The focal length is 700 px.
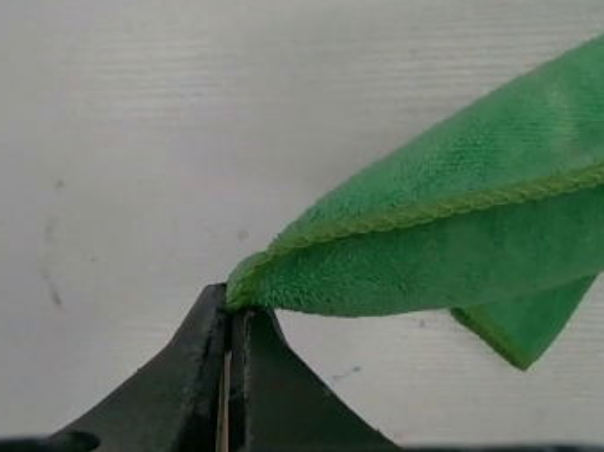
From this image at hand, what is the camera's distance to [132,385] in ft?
0.306

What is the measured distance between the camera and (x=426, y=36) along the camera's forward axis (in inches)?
12.31

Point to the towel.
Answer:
[551,216]

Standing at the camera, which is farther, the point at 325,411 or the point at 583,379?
the point at 583,379

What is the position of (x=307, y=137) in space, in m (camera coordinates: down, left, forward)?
(-0.041, -0.002, 0.320)

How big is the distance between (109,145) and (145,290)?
0.072 m

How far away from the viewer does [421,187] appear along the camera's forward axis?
0.147 m

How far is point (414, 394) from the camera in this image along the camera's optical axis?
12.81 inches

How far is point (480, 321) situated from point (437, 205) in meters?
0.182

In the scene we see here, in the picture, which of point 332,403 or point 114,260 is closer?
point 332,403

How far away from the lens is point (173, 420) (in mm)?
80

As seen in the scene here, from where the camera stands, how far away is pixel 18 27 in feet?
1.068

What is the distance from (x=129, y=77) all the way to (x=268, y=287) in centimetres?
21.9

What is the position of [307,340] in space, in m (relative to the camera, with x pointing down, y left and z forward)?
(0.053, -0.002, 0.327)

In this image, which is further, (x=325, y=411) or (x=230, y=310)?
(x=230, y=310)

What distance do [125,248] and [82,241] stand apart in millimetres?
21

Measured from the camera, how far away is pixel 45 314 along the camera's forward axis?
335 mm

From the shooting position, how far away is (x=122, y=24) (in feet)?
1.056
